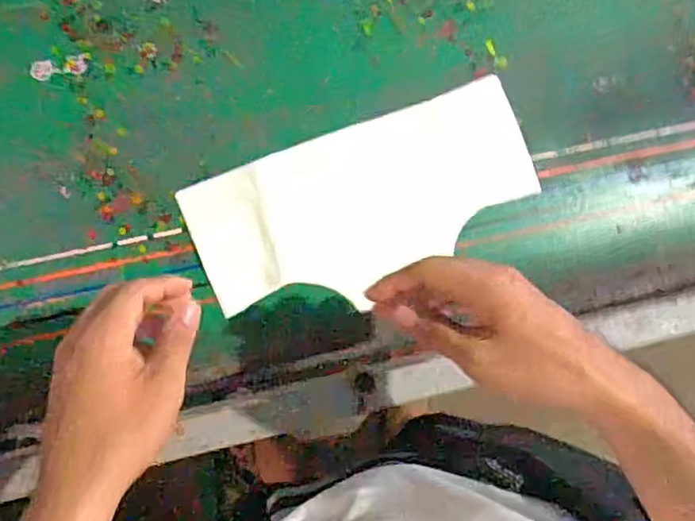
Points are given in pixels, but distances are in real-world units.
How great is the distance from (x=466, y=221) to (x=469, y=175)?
0.040 meters

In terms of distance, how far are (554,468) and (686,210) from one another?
265 mm

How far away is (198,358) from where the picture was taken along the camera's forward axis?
0.499 m

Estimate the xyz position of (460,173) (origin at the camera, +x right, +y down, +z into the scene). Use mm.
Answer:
(99, -76, 531)

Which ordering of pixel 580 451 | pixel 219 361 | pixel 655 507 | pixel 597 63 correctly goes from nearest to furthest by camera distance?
pixel 655 507 < pixel 580 451 < pixel 219 361 < pixel 597 63

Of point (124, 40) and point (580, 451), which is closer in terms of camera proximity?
point (580, 451)

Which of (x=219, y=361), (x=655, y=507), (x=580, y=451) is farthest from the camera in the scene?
(x=219, y=361)

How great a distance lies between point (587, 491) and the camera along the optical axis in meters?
0.446

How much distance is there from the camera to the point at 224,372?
0.503 meters

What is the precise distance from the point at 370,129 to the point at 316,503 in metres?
0.303

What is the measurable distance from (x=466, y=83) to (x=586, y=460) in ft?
1.067

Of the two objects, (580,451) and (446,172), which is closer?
(580,451)

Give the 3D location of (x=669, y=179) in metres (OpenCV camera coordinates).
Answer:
(0.290, -0.073, 0.548)

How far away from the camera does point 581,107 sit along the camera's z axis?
0.546 metres

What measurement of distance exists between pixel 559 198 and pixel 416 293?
0.220 m

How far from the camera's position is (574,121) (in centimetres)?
54.3

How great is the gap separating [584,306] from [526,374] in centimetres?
21.4

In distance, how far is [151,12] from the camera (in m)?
0.526

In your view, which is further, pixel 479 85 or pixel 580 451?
pixel 479 85

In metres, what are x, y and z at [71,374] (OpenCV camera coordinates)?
(-0.158, 0.065, 0.348)

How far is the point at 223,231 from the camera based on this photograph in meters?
0.505

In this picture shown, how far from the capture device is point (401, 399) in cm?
51.0

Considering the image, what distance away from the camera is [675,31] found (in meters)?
0.561
